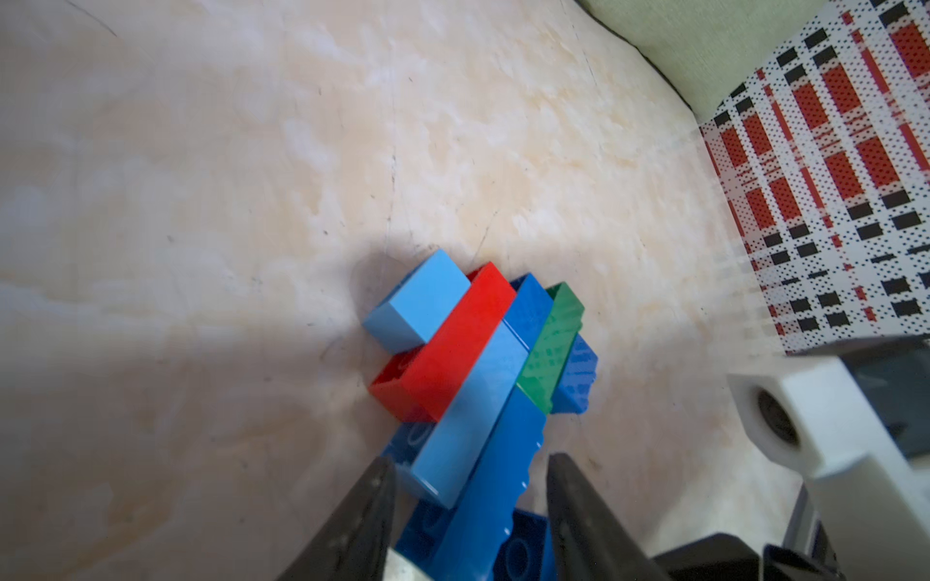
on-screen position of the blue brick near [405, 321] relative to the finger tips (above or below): above
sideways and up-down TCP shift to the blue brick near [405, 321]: left: 2.2 centimeters, then up: 2.7 centimeters
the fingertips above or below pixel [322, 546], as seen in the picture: above
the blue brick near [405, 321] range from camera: 11.4 centimeters
